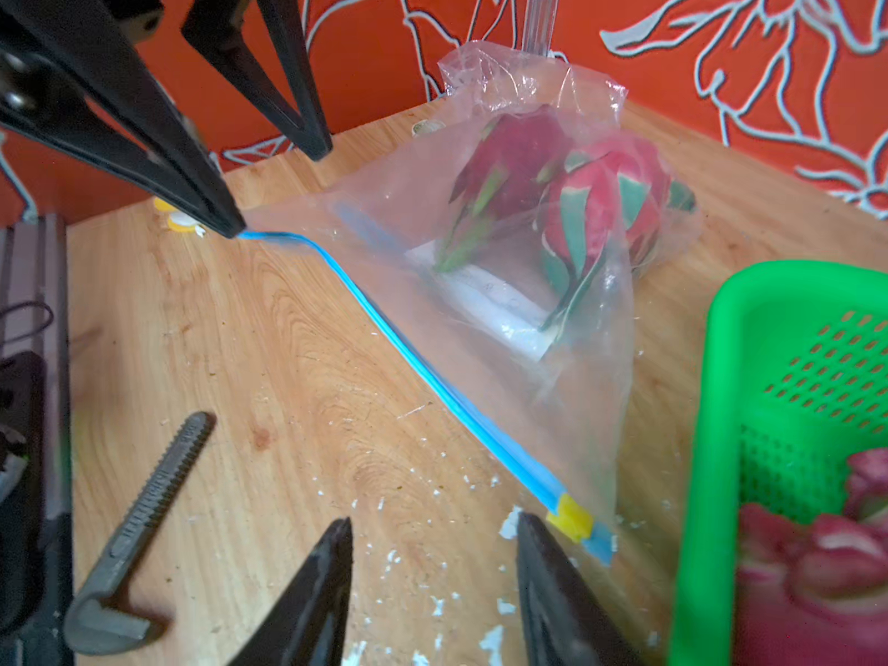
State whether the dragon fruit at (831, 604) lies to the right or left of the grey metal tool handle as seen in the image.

Right.

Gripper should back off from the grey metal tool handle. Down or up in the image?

Up.

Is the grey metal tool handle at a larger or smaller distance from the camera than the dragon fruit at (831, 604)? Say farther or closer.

Farther.

